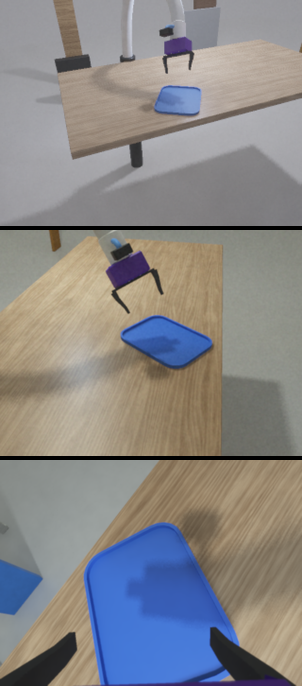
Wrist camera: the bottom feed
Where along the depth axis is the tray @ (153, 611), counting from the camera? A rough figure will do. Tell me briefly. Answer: In camera coordinates, the tray @ (153, 611) has a depth of 9 inches.
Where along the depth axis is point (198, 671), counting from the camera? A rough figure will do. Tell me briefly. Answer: In camera coordinates, point (198, 671) has a depth of 8 inches.
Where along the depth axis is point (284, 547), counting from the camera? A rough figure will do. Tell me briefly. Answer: In camera coordinates, point (284, 547) has a depth of 8 inches.
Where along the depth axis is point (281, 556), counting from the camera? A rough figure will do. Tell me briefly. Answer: In camera coordinates, point (281, 556) has a depth of 8 inches.
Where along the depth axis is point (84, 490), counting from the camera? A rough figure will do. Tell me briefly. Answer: In camera coordinates, point (84, 490) has a depth of 70 inches.
